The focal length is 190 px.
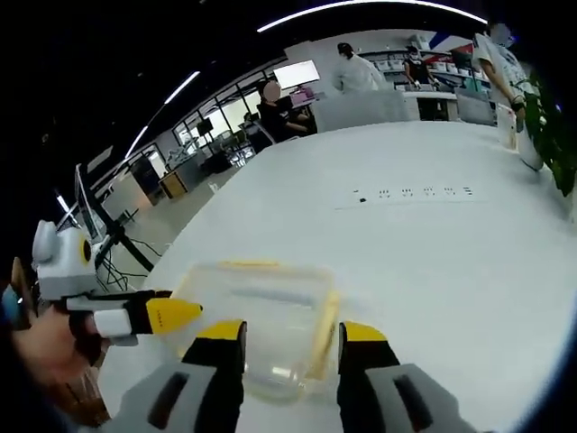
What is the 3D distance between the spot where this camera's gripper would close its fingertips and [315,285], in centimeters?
8.5

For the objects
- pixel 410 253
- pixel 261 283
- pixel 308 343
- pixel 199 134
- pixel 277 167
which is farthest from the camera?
pixel 199 134

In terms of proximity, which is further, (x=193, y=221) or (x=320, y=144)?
(x=320, y=144)

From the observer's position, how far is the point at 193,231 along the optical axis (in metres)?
0.479

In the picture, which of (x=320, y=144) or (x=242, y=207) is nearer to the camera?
(x=242, y=207)

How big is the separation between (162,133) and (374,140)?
688.8cm

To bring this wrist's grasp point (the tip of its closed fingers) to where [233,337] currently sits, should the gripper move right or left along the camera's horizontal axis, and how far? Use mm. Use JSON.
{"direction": "left", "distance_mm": 41}

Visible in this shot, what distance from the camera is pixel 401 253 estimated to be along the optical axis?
20.3cm

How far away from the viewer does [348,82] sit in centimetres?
155.7

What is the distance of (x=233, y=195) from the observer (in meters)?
0.564

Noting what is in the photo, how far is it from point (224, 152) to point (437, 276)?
17.031 feet

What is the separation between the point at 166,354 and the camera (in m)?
0.199

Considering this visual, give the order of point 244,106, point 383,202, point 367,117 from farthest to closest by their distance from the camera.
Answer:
point 244,106, point 367,117, point 383,202

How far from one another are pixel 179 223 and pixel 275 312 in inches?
131.50

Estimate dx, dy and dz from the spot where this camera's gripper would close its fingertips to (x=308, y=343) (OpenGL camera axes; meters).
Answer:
(0.008, -0.057, -0.037)

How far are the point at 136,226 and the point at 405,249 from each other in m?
6.090

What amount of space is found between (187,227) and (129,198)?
625.2cm

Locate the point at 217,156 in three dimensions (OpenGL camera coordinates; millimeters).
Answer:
(-1869, 1921, -4410)

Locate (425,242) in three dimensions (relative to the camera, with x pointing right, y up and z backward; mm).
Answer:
(174, -15, -199)

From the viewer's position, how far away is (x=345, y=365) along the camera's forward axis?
69mm

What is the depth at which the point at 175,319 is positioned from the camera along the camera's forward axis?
11.8 centimetres

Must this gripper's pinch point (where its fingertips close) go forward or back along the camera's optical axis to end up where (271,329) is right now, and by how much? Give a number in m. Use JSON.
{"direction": "forward", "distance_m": 0.056}

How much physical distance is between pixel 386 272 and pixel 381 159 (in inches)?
12.91

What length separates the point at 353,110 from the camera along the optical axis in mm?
698

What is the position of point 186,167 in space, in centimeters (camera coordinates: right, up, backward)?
(-266.1, 162.4, -416.3)

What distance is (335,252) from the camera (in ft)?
0.814

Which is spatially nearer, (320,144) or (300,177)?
(300,177)
